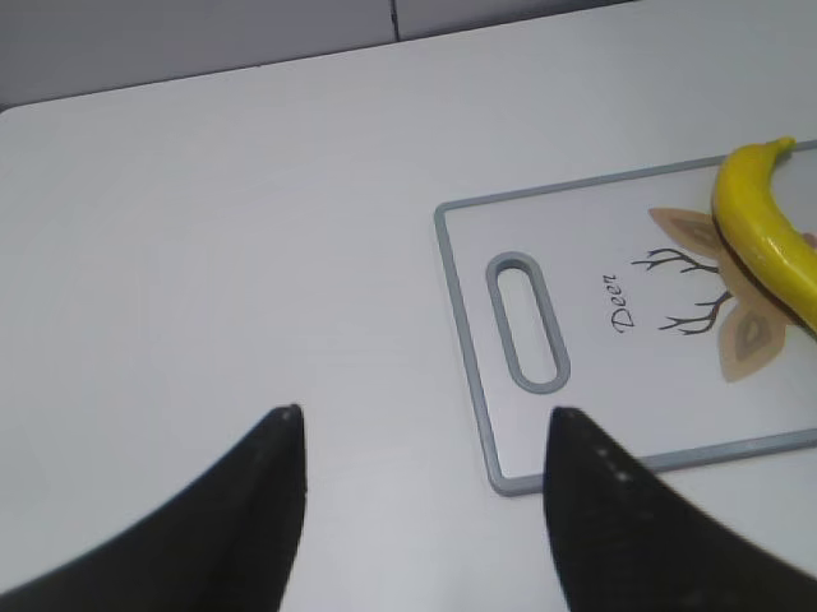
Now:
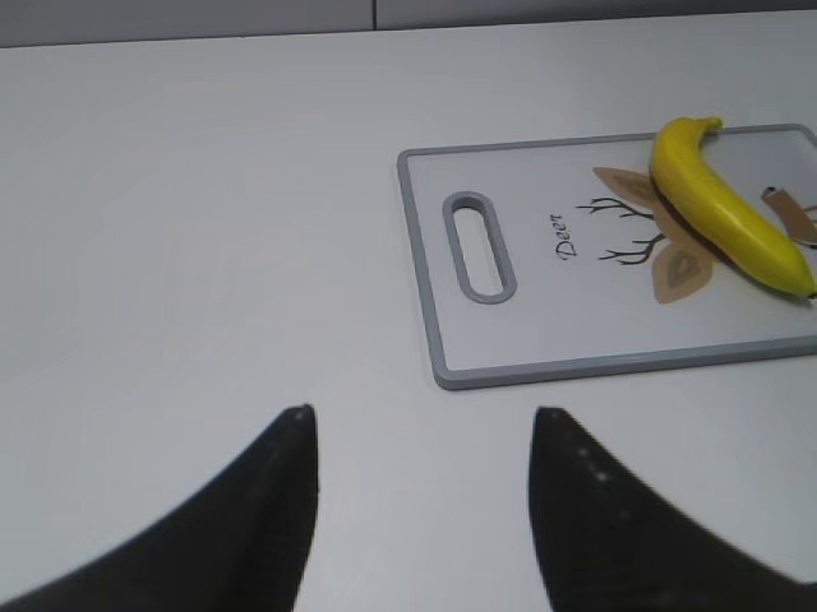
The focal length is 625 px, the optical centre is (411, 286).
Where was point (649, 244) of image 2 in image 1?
[714, 306]
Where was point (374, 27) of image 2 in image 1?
[397, 38]
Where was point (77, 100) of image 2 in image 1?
[101, 165]
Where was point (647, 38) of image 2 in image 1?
[706, 22]
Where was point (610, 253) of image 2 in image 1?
[671, 320]
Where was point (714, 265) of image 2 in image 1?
[786, 329]
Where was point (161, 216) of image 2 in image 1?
[200, 303]
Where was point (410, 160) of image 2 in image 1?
[448, 215]
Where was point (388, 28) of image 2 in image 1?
[412, 37]
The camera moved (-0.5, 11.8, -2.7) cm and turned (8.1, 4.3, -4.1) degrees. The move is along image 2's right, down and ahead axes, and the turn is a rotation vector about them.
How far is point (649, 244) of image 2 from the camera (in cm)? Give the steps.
Same point in image 1: (714, 306)
Lens distortion: small
Without the rotation = (714, 306) rotated by (-8.1, -4.3, 4.1) degrees = (657, 413)
Shift in y = 413 - 244 = 169 px
Pixels from centre = 413 - 286 = 127 px
Depth = (focal length · move down - pixels from centre · move ahead) / shift = (625 · 11.8 - 127 · (-2.7)) / 169 = (7375 - (-342.9)) / 169 = 7717.9 / 169 = 45.7 cm
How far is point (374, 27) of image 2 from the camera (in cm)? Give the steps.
Same point in image 1: (397, 38)
Lens distortion: small
Without the rotation = (397, 38) rotated by (-8.1, -4.3, 4.1) degrees = (366, 133)
Shift in y = 133 - 27 = 106 px
Pixels from centre = 133 - 286 = -153 px
Depth = (focal length · move down - pixels from centre · move ahead) / shift = (625 · 11.8 - (-153) · (-2.7)) / 106 = (7375 - 413.1) / 106 = 6961.9 / 106 = 65.7 cm
